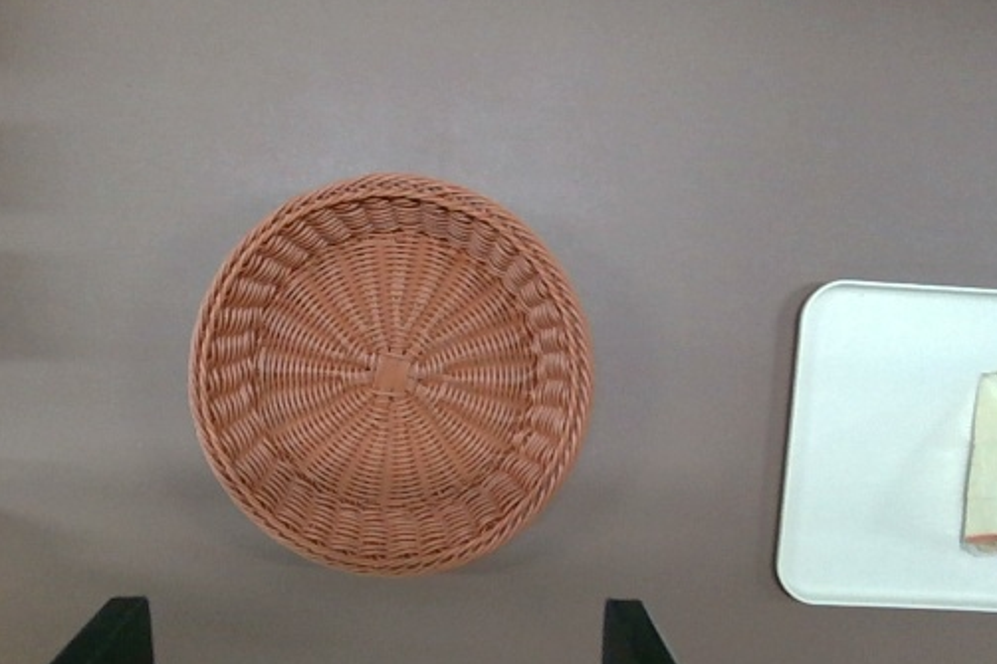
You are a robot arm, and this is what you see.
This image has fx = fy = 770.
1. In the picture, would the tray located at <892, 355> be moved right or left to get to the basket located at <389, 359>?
left
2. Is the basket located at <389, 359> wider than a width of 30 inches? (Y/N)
N
